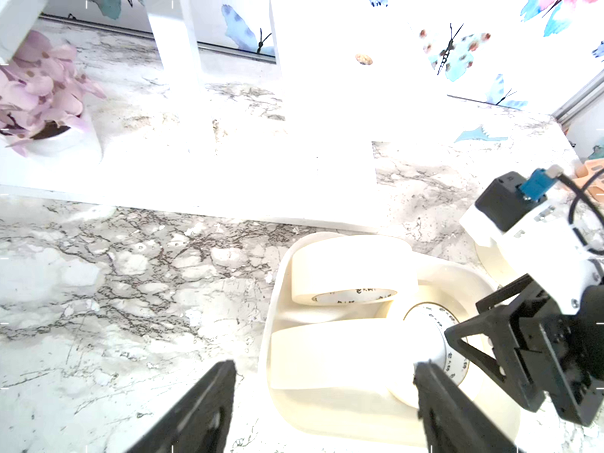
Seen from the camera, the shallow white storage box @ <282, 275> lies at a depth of 230 mm.
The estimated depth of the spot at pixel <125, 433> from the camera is 220 mm.
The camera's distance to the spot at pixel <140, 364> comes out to 242 mm.
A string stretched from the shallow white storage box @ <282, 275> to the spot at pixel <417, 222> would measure 232 mm.
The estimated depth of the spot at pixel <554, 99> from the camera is 556 mm.
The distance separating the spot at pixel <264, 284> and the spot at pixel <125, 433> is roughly 159 mm.
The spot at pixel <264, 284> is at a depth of 289 mm.
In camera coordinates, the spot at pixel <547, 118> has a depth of 550 mm.
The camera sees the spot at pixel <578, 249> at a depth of 147 mm.
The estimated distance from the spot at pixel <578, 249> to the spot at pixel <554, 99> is 660 mm.
